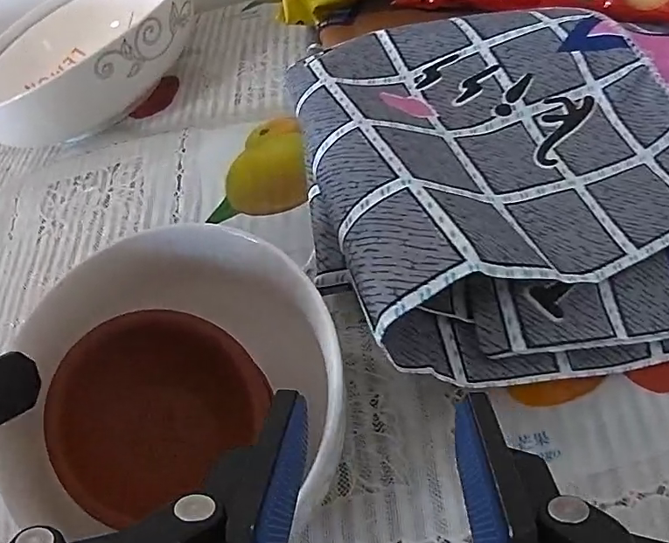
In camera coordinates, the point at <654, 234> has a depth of 0.176 m.
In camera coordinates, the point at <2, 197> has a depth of 0.324 m.
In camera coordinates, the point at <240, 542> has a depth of 0.073 m.
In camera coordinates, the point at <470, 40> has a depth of 0.238 m.
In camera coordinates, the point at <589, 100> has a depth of 0.219 m.
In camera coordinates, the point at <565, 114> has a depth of 0.218 m.
